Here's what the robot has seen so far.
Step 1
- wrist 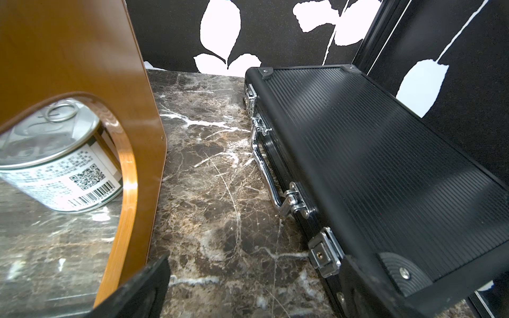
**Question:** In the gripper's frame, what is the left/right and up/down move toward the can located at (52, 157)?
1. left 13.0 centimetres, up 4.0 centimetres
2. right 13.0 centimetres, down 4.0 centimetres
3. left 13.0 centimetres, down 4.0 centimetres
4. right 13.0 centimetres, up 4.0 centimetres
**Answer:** 1

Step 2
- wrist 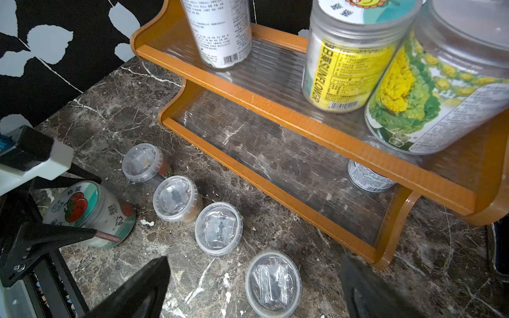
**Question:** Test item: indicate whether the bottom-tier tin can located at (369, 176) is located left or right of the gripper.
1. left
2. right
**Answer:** 2

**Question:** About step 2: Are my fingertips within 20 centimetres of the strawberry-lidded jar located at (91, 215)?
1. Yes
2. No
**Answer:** 2

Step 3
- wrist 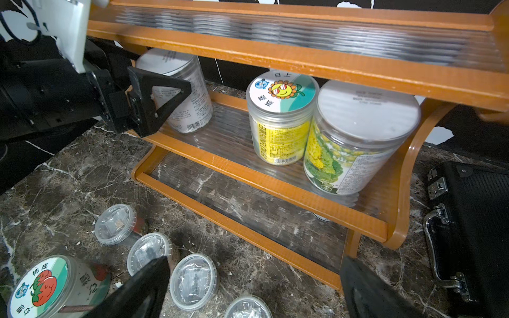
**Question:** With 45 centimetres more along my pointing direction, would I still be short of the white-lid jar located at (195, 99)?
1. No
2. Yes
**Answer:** 1

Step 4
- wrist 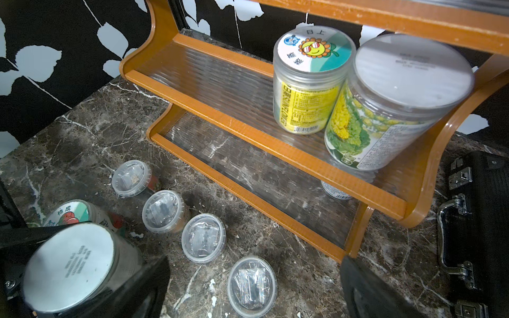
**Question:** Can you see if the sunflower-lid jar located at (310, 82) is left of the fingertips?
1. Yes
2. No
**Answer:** 2

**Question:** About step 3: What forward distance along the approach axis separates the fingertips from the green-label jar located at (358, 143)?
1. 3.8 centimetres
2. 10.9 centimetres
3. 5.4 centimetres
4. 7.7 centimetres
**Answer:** 4

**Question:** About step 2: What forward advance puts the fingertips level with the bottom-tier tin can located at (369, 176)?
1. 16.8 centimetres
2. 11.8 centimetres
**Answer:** 1

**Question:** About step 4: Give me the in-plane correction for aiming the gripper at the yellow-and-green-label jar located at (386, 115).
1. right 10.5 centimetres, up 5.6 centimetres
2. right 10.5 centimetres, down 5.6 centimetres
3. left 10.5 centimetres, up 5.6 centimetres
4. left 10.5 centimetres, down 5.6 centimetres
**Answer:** 1

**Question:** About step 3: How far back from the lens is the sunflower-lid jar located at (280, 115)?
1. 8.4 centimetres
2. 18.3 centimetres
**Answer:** 2

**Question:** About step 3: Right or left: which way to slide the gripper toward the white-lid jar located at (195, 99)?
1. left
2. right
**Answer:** 1

